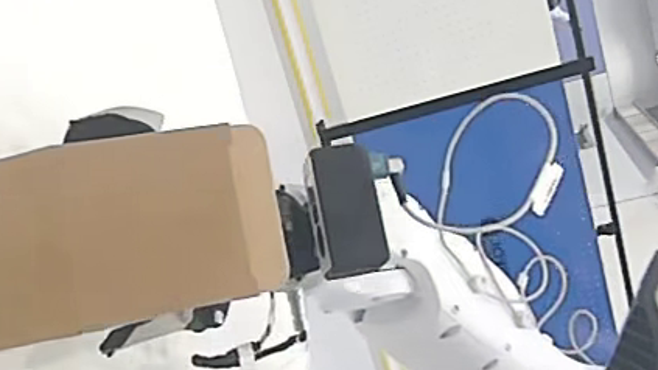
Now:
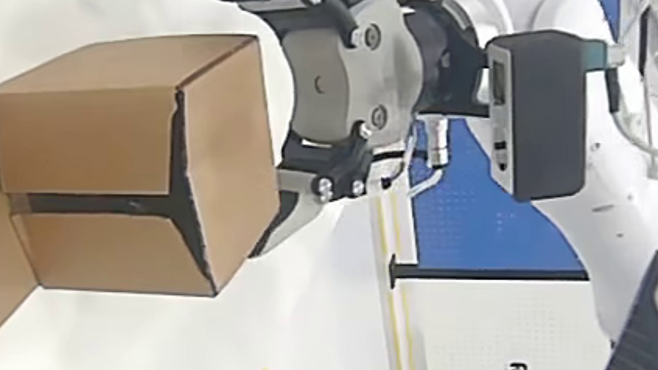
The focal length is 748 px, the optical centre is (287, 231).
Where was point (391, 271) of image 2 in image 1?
out of view
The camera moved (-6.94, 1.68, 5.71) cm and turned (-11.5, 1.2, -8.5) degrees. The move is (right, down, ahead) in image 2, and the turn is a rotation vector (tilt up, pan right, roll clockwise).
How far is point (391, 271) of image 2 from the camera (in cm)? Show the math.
Same point in image 1: out of view, so can't triangulate
Depth: about 361.5 cm
